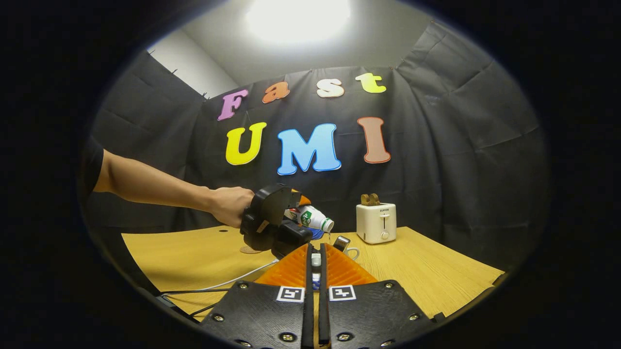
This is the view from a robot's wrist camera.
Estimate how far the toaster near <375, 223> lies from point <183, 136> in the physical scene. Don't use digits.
One hundred forty-one centimetres

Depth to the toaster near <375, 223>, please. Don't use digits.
Forty-nine centimetres

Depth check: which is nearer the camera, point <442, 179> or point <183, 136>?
Point <442, 179>

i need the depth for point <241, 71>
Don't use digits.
One hundred sixty-two centimetres

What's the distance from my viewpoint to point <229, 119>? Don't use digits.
One hundred two centimetres

